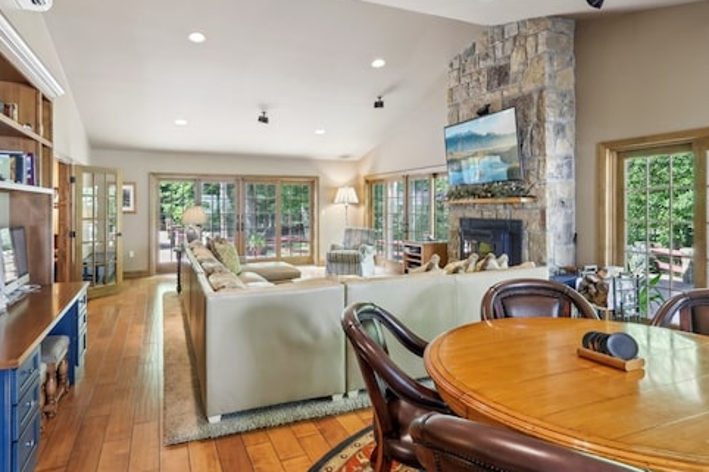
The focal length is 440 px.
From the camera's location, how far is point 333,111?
6.96 meters

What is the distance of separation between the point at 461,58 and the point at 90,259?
5730mm

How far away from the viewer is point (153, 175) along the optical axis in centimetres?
831

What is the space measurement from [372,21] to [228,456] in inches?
173

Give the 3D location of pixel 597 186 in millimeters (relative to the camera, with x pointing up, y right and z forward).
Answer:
(522, 2501, 4433)

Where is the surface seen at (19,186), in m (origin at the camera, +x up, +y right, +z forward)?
(0.31, -2.05, 2.71)

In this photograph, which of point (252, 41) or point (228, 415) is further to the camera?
point (252, 41)

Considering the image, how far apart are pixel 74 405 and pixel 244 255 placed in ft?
20.4

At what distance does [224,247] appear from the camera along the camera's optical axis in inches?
206

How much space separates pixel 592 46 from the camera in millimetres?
4384

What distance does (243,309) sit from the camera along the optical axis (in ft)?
8.65

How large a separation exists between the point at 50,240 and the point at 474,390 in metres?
3.46

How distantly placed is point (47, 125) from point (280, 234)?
605 cm

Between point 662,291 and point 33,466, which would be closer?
point 33,466

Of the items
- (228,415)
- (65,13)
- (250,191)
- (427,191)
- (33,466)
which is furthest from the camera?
(250,191)

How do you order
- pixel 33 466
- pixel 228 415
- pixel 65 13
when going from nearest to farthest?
pixel 33 466 → pixel 228 415 → pixel 65 13

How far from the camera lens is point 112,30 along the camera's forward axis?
4604 mm

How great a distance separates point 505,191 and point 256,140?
486cm

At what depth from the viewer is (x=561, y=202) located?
14.9ft

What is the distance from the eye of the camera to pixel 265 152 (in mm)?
8735

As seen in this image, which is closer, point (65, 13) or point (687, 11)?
point (687, 11)

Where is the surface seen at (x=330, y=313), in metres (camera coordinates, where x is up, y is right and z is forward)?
(-0.49, -0.15, 2.86)

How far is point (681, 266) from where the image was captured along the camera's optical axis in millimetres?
3935
